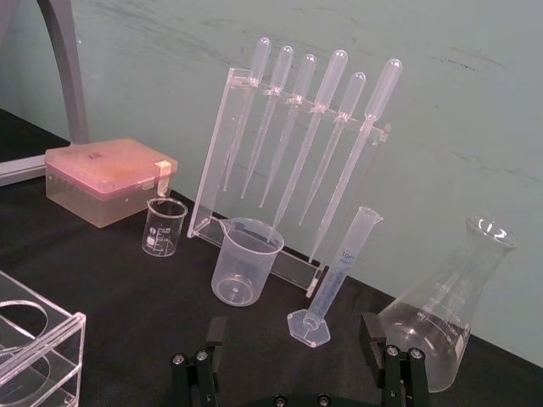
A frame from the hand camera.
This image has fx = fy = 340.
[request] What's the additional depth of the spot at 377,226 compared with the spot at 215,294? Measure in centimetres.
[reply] approximately 33 centimeters
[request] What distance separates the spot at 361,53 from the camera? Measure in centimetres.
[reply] approximately 56 centimeters
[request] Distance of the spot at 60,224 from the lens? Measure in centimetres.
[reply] approximately 33 centimeters
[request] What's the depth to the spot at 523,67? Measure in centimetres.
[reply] approximately 49 centimeters
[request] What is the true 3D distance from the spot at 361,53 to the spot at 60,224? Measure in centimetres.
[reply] approximately 51 centimeters
